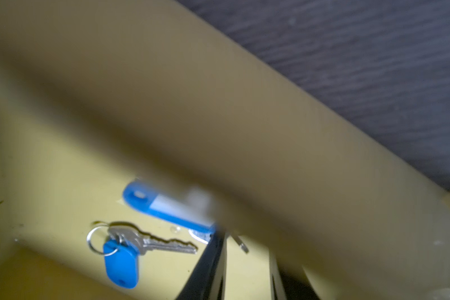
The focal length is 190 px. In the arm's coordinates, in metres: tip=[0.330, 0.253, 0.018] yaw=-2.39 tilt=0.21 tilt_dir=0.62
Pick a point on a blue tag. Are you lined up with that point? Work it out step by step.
Blue tag: at (120, 262)
Where the gripper would land: (253, 237)
Gap right in the image ≈ -0.086 m
Gap up in the image ≈ -0.038 m
Image right, in the arm's axes = (cos(yaw), sin(yaw)) = (cos(-2.39), sin(-2.39)) = (-0.731, -0.683)
Image up, in the arm's axes = (-sin(yaw), cos(yaw)) = (0.683, -0.731)
Move = gap right * image right + gap up * image up = -0.086 * (-0.731, -0.683) + (-0.038) * (0.683, -0.731) = (0.037, 0.087) m
Target = tip + move = (0.330, 0.253) + (0.037, 0.087) = (0.367, 0.340) m
Distance to move = sqrt(0.037^2 + 0.087^2) = 0.095 m
Lined up (within 0.02 m)? 0.095 >= 0.02, so no
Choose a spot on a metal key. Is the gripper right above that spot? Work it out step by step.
Metal key: at (124, 233)
Where the gripper would land: (253, 237)
Gap right in the image ≈ -0.077 m
Gap up in the image ≈ -0.012 m (measured in the arm's xy plane; from this camera angle, the point appears above the landing spot)
Image right, in the arm's axes = (cos(yaw), sin(yaw)) = (cos(-2.39), sin(-2.39)) = (-0.731, -0.683)
Image up, in the arm's axes = (-sin(yaw), cos(yaw)) = (0.683, -0.731)
Move = gap right * image right + gap up * image up = -0.077 * (-0.731, -0.683) + (-0.012) * (0.683, -0.731) = (0.048, 0.061) m
Target = tip + move = (0.330, 0.253) + (0.048, 0.061) = (0.378, 0.314) m
Distance to move = sqrt(0.048^2 + 0.061^2) = 0.078 m
Lined up (within 0.02 m)? 0.078 >= 0.02, so no
